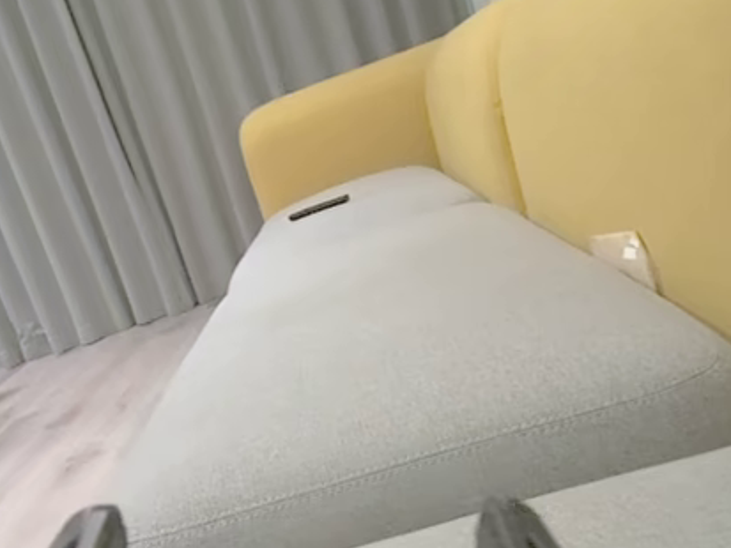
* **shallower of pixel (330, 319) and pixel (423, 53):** Pixel (330, 319)
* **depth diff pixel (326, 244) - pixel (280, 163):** -1.38 metres
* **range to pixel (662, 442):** 0.63 metres
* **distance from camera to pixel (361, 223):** 1.72 metres
